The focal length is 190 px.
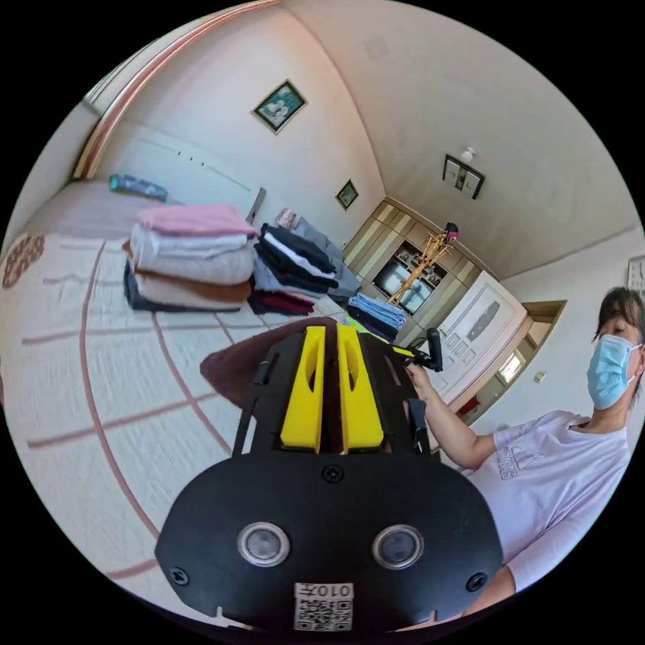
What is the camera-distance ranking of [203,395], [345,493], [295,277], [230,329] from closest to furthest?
[345,493]
[203,395]
[230,329]
[295,277]

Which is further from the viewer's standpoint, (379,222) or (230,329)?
(379,222)

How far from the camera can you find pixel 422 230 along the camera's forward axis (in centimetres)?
369.2

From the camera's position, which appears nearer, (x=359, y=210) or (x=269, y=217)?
(x=269, y=217)

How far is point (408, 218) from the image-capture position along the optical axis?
3792 mm

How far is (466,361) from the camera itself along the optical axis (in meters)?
2.260

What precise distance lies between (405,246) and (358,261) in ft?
3.894

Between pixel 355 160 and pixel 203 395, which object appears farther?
pixel 355 160

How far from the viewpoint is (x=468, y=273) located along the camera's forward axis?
3434 millimetres

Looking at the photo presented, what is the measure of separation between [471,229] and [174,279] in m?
4.449

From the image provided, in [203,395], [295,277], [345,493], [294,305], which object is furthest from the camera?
[294,305]

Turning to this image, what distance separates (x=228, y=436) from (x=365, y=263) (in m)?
4.556

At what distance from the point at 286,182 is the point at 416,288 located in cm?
347.8

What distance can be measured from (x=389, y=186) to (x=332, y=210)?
176.2 cm

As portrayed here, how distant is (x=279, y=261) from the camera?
2.199 feet

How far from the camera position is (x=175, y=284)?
384 mm

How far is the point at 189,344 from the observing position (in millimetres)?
412

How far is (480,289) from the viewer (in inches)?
87.22

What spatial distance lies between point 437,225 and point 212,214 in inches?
187.55

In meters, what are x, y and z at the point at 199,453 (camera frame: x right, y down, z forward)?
(-0.217, 0.216, 0.243)

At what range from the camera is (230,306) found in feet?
1.973

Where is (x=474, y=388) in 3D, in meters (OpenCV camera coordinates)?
(2.202, 0.864, 2.180)

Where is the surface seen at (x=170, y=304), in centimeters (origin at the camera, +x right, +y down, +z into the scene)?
(-41.9, -6.8, 41.1)
